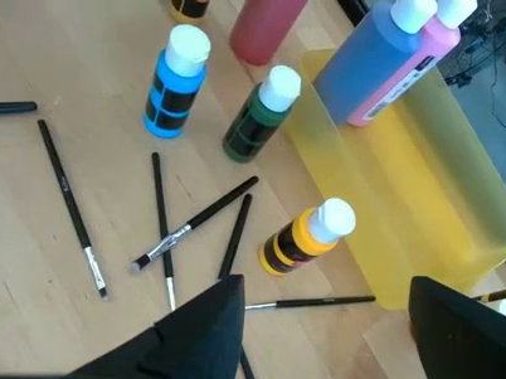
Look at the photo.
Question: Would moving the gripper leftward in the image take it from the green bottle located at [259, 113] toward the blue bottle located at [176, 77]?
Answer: yes

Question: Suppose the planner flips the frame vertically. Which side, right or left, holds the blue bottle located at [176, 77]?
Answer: left

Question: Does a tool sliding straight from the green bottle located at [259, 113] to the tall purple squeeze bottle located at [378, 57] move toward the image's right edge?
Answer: yes

